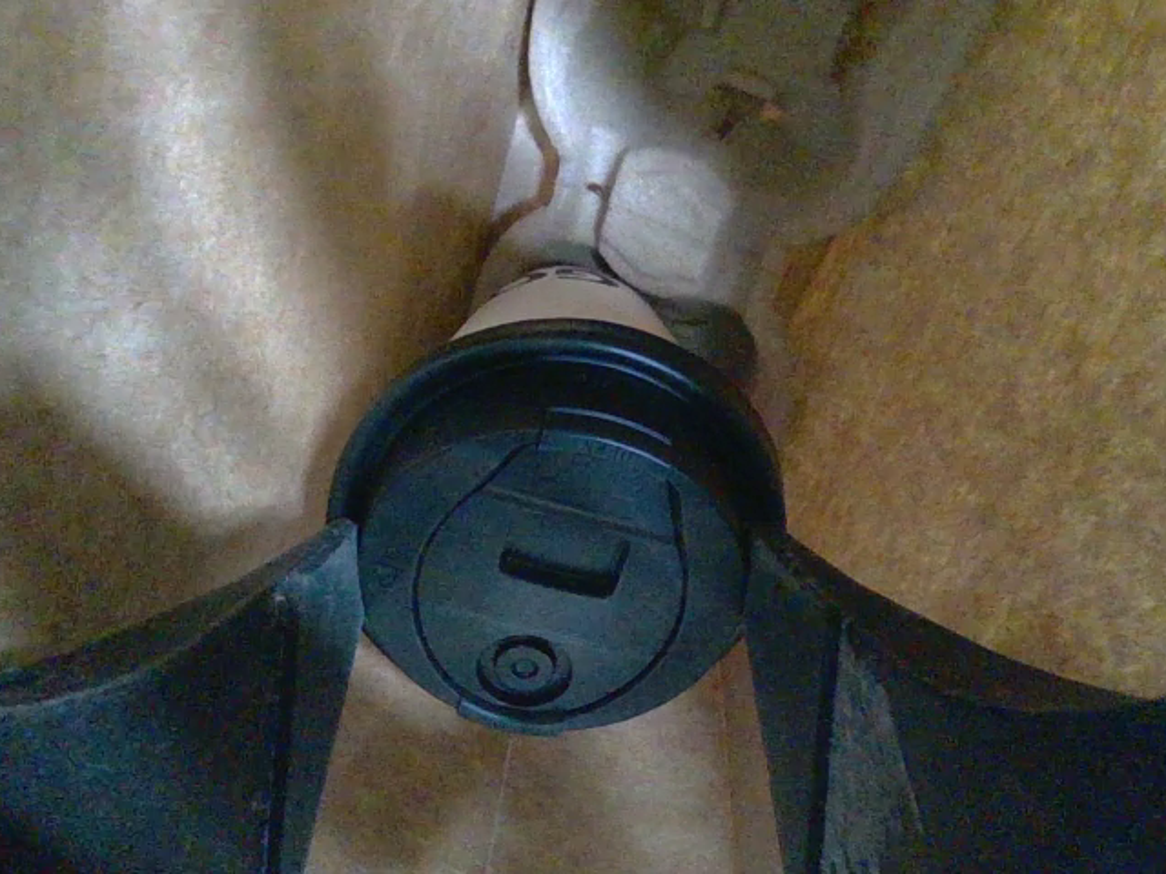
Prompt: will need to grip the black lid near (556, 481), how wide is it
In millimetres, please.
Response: Roughly 73 mm.

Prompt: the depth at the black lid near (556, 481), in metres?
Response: Around 0.128 m.

